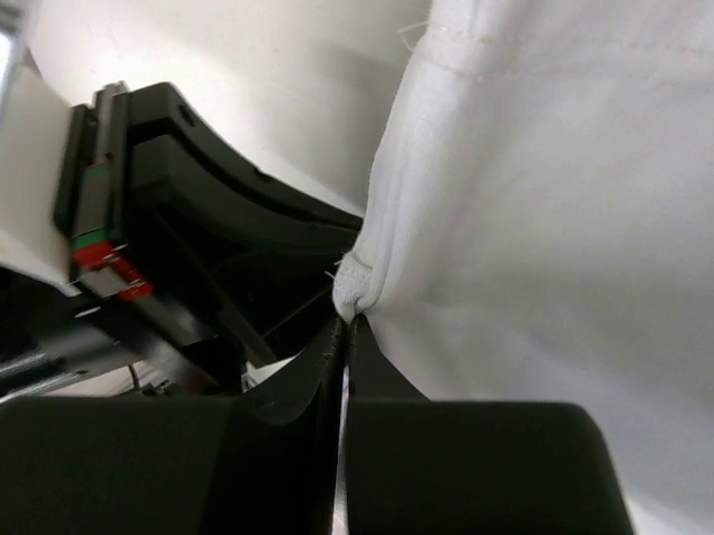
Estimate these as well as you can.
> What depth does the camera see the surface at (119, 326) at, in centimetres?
About 11.2 centimetres
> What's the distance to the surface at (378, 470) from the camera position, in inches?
About 1.2 inches
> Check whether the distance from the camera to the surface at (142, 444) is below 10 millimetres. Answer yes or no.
No
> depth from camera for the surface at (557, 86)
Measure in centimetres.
About 12.0 centimetres
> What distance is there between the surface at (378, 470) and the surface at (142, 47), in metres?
About 0.322 metres
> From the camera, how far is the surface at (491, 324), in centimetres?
About 17.1 centimetres
